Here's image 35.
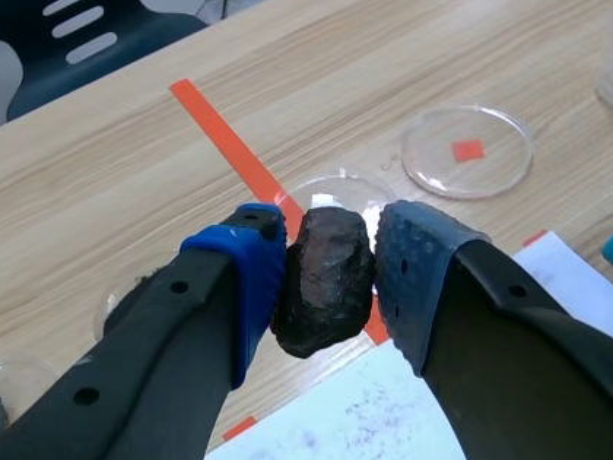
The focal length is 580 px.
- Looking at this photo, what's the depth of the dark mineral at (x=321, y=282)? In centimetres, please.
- 13.6 centimeters
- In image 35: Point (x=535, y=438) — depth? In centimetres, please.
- 9.0 centimeters
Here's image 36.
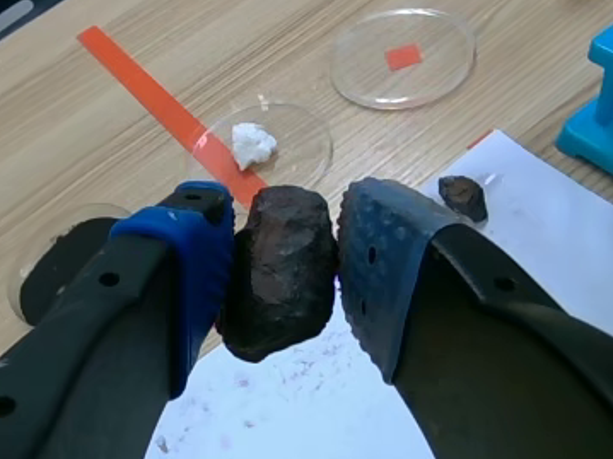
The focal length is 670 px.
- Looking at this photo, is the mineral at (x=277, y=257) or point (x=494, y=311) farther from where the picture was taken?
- the mineral at (x=277, y=257)
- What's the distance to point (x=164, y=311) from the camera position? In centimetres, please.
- 11.2 centimeters
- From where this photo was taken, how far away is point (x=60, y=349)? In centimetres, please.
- 8.2 centimeters
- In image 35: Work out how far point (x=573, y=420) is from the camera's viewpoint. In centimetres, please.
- 8.2 centimeters
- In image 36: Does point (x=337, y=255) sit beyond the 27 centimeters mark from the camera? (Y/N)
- N
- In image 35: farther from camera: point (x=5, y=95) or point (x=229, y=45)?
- point (x=5, y=95)
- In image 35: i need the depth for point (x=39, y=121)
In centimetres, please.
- 51.5 centimeters
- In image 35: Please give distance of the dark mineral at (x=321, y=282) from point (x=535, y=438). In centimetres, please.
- 6.0 centimeters
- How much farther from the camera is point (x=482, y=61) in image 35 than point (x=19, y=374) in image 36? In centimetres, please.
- 40.4 centimeters
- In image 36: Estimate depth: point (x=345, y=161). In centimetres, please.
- 39.9 centimeters
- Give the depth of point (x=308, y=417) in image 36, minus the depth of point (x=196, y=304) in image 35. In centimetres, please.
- 21.5 centimeters
